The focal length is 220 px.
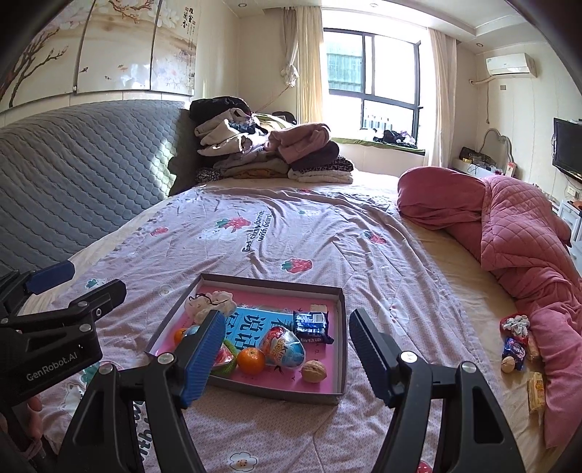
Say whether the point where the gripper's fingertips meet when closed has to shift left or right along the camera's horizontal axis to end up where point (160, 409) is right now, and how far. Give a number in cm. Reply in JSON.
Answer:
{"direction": "left", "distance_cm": 4.1}

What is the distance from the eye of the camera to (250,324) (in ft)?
1.229

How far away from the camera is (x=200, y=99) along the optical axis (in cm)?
118.2

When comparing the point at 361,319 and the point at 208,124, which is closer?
the point at 361,319

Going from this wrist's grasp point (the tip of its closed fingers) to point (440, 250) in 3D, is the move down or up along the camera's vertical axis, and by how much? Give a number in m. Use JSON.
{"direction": "up", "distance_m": 0.049}

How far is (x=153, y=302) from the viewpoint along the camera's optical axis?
1.313ft

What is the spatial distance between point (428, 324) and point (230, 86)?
2.843 m

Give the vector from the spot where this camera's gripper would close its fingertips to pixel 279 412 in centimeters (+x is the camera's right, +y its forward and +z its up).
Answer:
(-1.4, 10.8, -16.8)

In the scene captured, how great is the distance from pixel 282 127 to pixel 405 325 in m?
1.802

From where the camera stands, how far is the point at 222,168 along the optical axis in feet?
4.289

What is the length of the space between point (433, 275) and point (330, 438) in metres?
0.455

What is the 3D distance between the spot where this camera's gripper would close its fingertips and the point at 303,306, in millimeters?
295

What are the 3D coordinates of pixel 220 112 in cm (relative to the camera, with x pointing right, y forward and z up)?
(-45.0, 120.3, 92.9)

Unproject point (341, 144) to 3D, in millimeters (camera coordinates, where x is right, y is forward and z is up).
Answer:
(659, 2526, 1394)

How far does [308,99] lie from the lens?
6.977 feet

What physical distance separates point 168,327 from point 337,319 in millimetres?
304

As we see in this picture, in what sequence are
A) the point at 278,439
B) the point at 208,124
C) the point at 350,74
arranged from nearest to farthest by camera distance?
the point at 278,439 < the point at 208,124 < the point at 350,74

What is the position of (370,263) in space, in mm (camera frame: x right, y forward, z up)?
(202, 531, -21)

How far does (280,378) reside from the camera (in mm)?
283

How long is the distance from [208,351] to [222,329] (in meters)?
0.023

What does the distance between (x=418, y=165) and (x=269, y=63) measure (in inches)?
91.24

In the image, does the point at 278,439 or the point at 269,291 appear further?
the point at 269,291

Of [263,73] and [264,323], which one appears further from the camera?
[263,73]

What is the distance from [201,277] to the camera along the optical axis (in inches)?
18.07

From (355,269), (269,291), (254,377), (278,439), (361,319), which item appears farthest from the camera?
(355,269)

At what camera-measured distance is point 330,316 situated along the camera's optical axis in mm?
392

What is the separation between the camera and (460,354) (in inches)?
10.62
